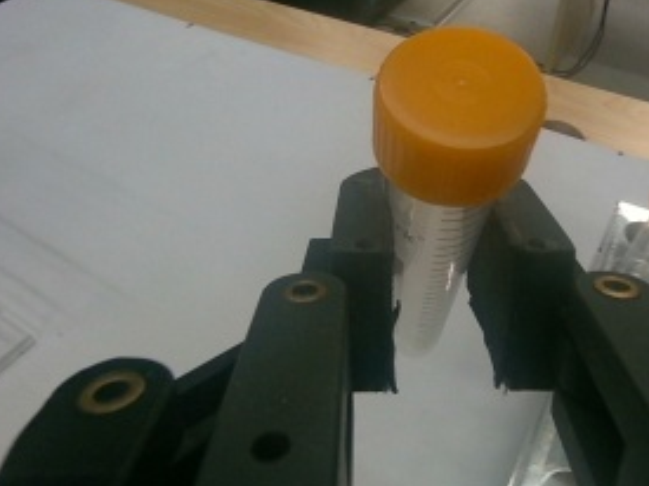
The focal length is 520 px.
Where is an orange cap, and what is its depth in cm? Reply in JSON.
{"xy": [459, 90], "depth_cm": 6.3}
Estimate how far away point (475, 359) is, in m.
0.260
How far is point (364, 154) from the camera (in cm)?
36.3
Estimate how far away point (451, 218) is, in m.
0.075
